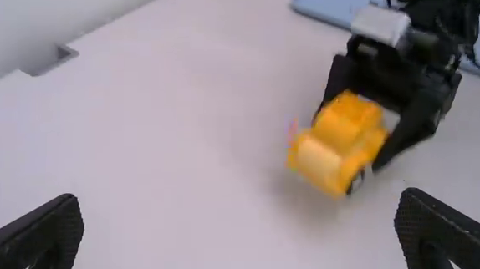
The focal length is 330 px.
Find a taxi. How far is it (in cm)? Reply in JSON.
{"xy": [339, 138], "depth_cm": 25.5}
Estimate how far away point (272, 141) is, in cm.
35.2
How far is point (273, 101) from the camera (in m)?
0.404
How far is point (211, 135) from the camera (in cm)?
34.7
